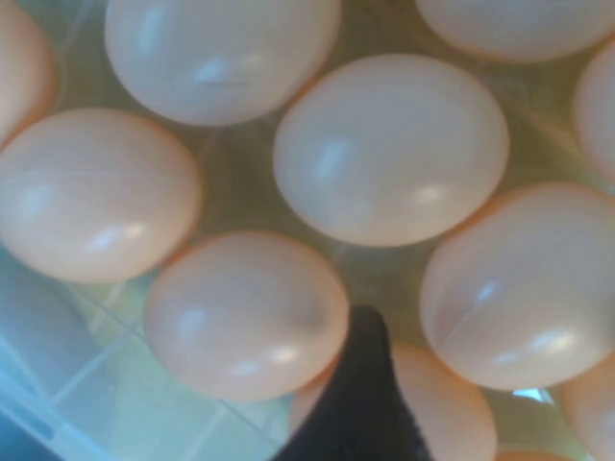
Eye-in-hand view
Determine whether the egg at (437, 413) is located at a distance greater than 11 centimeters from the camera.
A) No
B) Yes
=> A
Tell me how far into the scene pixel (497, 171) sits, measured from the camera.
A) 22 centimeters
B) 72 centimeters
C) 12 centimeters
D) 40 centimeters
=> C
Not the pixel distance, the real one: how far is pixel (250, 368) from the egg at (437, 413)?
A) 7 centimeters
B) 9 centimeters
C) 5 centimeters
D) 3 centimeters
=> A
